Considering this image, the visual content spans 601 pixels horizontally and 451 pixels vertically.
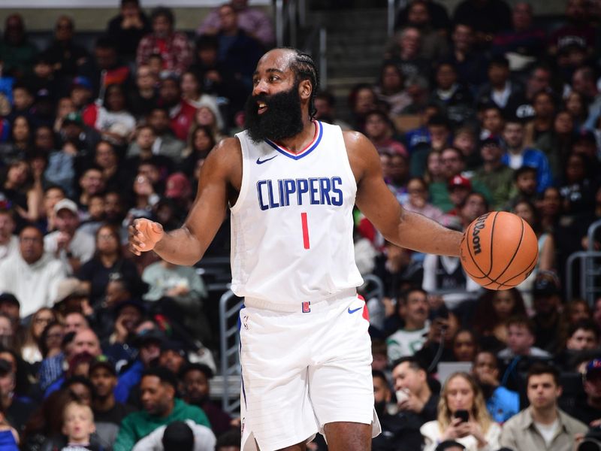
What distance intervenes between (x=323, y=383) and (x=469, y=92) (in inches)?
583

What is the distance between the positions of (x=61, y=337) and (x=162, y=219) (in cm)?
239

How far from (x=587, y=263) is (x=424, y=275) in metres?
1.41

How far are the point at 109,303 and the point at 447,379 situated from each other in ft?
14.8

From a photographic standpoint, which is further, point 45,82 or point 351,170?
point 45,82

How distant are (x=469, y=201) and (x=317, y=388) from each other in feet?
33.1

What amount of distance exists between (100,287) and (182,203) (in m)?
1.67

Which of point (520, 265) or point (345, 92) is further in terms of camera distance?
point (345, 92)

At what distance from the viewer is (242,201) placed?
856 cm

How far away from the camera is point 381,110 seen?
22391 millimetres

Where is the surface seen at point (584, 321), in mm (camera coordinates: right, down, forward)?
(2153, 725, 16125)

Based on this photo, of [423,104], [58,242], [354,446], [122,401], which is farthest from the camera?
[423,104]

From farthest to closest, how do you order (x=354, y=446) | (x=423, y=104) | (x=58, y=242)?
1. (x=423, y=104)
2. (x=58, y=242)
3. (x=354, y=446)

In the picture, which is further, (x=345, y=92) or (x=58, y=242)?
(x=345, y=92)

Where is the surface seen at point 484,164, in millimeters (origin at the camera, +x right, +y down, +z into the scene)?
(1780, -584, 20547)

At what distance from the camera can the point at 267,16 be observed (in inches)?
1003

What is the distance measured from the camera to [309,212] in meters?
8.48

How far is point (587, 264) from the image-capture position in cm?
1758

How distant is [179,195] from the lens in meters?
20.1

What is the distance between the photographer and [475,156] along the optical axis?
69.3ft

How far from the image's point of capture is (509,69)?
76.5 ft

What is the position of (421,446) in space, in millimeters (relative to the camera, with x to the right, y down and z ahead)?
(781, 1424, 13703)

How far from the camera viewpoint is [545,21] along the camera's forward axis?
85.7 feet
